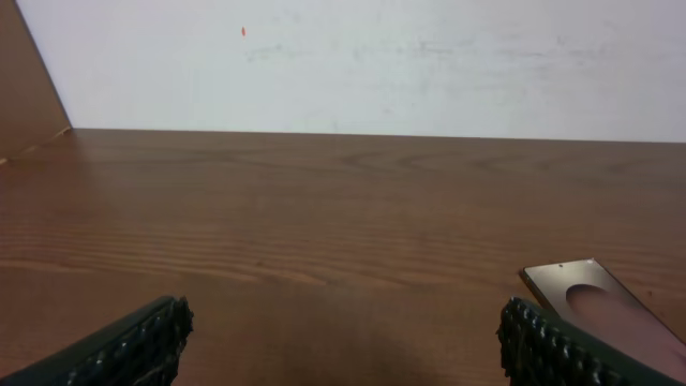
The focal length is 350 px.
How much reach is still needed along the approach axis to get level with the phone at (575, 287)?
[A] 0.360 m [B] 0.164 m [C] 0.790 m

B

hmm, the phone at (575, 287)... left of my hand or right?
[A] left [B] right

B

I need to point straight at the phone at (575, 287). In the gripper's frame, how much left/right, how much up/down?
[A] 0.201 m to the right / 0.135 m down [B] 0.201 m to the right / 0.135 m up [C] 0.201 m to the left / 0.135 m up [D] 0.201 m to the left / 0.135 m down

A

